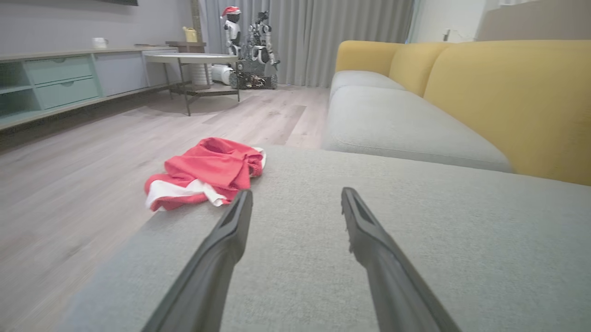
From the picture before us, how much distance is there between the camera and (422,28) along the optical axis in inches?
100.66

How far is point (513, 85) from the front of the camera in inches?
28.69

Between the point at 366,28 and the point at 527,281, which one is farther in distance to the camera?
the point at 366,28

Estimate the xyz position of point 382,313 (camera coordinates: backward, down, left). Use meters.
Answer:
(-0.064, 0.040, -0.025)

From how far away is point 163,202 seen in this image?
32.4 centimetres

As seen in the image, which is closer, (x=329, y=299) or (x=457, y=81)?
(x=329, y=299)

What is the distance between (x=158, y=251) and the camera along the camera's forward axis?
0.270 m

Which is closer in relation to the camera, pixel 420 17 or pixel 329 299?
pixel 329 299

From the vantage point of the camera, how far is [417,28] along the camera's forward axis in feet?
9.009

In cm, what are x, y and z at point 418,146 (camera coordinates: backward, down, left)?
(-66.7, -8.6, -36.7)

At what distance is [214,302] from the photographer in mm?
63

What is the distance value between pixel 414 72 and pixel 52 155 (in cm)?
246.5

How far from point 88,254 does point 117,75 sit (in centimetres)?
178.8

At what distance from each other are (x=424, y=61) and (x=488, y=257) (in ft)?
5.579

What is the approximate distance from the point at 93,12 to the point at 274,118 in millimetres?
1836

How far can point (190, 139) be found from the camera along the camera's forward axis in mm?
1512

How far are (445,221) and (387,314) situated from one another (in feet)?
1.029

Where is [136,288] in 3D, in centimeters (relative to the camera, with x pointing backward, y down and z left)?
(-22.9, 11.9, 16.7)

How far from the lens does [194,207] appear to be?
33.9cm

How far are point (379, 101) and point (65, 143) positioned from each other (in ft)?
6.218

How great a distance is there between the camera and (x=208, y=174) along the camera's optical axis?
0.362 meters

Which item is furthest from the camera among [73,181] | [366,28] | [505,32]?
[366,28]

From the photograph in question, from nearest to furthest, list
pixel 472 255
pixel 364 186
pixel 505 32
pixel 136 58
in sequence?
1. pixel 472 255
2. pixel 364 186
3. pixel 505 32
4. pixel 136 58
